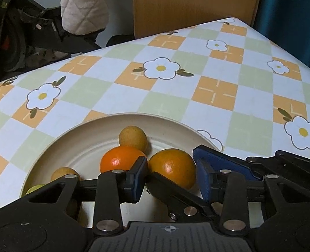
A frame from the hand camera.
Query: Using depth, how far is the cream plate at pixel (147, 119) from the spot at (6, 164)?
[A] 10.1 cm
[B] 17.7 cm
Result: B
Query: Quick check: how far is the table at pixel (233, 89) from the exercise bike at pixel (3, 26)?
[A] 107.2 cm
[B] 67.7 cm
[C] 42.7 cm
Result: A
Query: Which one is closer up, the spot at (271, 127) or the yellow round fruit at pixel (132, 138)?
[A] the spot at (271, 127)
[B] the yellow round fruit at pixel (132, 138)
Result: B
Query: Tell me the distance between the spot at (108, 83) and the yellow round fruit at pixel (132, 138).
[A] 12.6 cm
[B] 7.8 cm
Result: A
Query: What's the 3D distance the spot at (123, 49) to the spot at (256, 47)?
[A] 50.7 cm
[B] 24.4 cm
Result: B
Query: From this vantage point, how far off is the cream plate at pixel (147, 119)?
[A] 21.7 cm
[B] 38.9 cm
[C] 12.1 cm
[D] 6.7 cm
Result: A
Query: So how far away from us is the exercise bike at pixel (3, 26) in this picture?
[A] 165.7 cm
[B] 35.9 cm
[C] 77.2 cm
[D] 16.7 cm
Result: C
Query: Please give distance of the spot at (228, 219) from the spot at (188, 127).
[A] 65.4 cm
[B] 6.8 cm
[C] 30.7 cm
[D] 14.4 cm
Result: D
